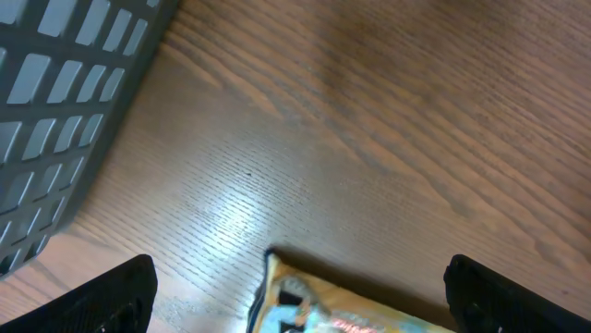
> Which direction, left or right, aligns the end effector with the grey slatted plastic basket at [78, 44]?
left
> Homework: in the wrist camera image, how far above or below the gripper axis is the grey slatted plastic basket at [78, 44]? Roughly is fine.
6 cm up
> Distance the end effector must still advance to draw level with the grey slatted plastic basket at [78, 44]? Roughly is fine.
10 cm
